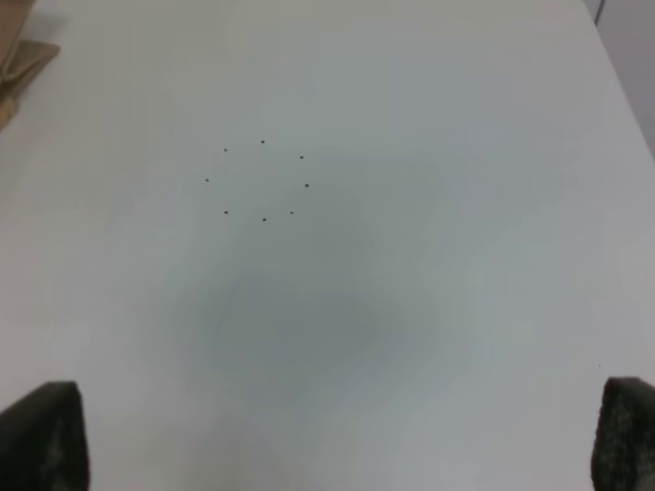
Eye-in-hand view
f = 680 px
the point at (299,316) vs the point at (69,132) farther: the point at (69,132)
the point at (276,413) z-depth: 396 mm
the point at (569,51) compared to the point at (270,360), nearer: the point at (270,360)
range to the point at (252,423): 392 mm
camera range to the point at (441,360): 426 mm
